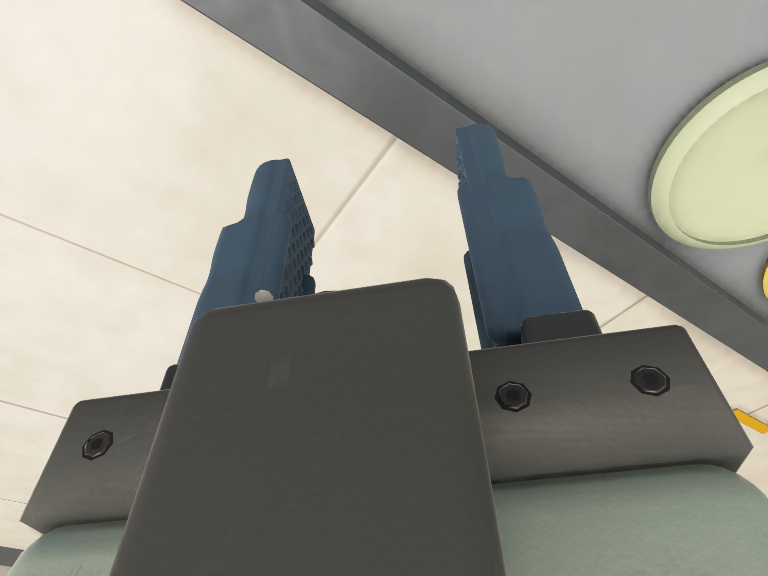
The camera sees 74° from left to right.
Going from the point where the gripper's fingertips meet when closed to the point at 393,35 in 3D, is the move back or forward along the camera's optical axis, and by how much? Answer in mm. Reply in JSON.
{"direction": "forward", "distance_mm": 253}

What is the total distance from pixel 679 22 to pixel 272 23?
32.0 cm

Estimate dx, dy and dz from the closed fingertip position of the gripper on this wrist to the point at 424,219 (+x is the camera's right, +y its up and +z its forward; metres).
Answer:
(0.046, 0.044, 0.408)

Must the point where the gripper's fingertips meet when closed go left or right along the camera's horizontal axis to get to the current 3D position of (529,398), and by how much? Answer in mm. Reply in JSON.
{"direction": "right", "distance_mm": 21}

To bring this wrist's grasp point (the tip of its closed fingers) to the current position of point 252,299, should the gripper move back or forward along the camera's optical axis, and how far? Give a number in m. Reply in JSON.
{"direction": "back", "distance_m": 0.048}

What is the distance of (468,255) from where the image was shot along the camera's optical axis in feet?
0.453

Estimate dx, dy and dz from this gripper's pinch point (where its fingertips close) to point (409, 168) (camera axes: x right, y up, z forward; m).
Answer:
(0.027, 0.090, 0.362)

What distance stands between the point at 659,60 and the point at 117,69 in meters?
0.463

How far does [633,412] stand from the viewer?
6.4cm

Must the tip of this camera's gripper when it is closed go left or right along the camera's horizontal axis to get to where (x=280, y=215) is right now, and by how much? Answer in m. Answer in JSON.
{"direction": "left", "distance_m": 0.025}

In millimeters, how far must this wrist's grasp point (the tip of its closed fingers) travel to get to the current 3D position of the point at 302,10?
281

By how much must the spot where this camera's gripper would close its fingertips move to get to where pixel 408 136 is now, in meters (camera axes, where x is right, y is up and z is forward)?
(0.023, 0.100, 0.288)

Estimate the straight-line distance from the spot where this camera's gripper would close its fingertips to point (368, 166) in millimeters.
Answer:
371

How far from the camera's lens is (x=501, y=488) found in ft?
0.202

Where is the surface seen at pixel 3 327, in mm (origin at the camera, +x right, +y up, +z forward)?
(-505, -52, 674)

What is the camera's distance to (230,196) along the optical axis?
1.760 ft

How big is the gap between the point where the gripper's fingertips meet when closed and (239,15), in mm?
294

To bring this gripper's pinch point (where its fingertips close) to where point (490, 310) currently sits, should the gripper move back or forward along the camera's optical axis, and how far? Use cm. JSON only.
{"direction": "back", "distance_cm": 6.1}

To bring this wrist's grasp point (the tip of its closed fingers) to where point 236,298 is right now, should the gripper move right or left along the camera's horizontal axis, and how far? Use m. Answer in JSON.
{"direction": "left", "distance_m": 0.030}

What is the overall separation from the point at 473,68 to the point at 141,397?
0.418m
